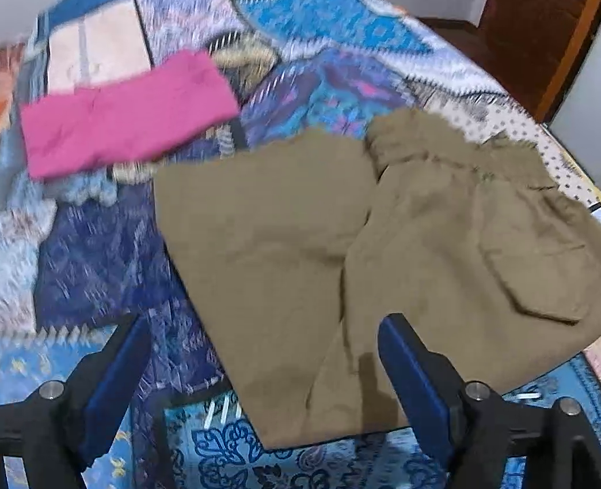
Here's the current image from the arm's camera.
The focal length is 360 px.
Which is the more distant of point (x=453, y=30) and point (x=336, y=283)?
point (x=453, y=30)

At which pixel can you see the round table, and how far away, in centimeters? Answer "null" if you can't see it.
null

